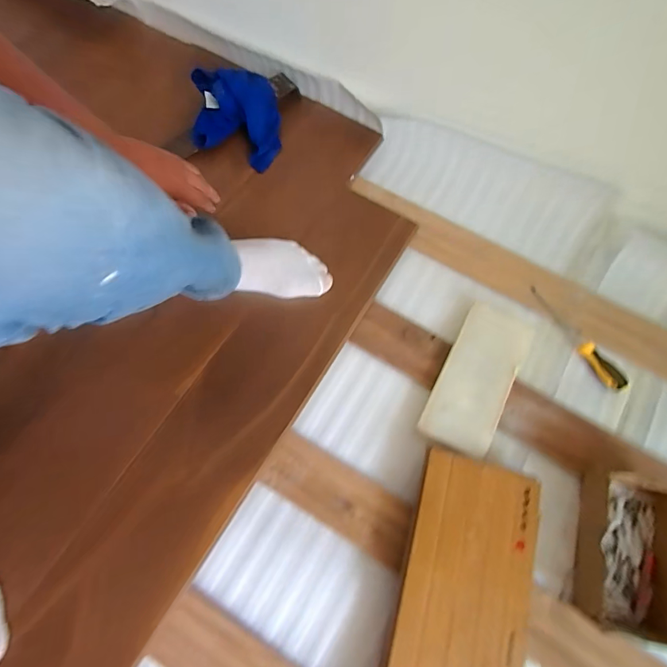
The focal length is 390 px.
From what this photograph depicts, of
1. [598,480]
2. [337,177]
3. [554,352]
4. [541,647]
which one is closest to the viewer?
[541,647]

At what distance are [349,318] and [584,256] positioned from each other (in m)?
0.410

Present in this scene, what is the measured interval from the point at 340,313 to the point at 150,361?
11.63 inches

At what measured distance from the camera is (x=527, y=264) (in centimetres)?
66.8

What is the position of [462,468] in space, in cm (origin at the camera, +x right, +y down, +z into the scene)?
(17.5, 18.3, 53.3)

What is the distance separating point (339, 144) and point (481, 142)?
25.4 cm

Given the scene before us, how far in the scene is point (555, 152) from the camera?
24.74 inches

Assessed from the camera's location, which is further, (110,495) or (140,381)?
(140,381)

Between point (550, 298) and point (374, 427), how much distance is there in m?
0.361

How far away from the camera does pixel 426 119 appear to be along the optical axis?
2.257 feet

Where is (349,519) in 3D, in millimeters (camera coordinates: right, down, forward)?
(22, 252, 532)

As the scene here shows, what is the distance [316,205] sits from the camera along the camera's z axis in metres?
0.689

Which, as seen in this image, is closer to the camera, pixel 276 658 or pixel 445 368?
pixel 276 658

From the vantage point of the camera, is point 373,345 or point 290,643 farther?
point 373,345

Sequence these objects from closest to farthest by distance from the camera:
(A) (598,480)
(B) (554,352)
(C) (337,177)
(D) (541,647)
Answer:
(D) (541,647), (A) (598,480), (B) (554,352), (C) (337,177)

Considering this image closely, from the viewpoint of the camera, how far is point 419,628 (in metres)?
0.481

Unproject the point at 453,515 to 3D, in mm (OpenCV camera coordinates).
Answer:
(157, 238, 512)

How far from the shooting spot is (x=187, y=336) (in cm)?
60.5

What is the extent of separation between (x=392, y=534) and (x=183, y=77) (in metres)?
0.917

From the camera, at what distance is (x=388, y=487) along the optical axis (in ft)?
1.774

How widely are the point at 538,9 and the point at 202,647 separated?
89.0 cm

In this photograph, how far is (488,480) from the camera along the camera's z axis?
52.2cm

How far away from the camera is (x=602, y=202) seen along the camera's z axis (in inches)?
24.84
